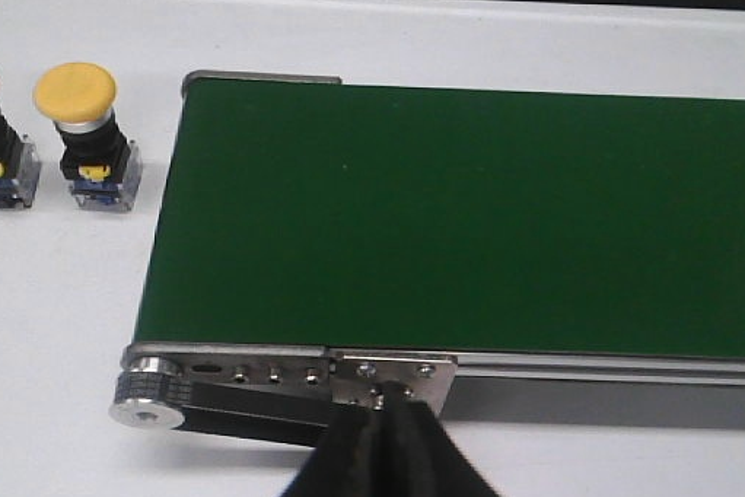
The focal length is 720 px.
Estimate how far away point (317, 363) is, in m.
0.285
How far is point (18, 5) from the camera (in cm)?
48.6
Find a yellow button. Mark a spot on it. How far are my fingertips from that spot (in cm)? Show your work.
Where the fingertips would meet: at (374, 494), depth ~ 11.6 cm
Yellow button: at (76, 92), depth ~ 34.5 cm
Ahead = object depth - fingertip depth = 34.5 - 11.6 = 22.9 cm
Right of the fingertips ~ -14.3 cm
Down from the fingertips ~ -12.7 cm
Straight-line distance = sqrt(ahead**2 + right**2 + down**2) = sqrt(22.9**2 + (-14.3)**2 + (-12.7)**2) = 29.8 cm
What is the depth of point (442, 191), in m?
0.332
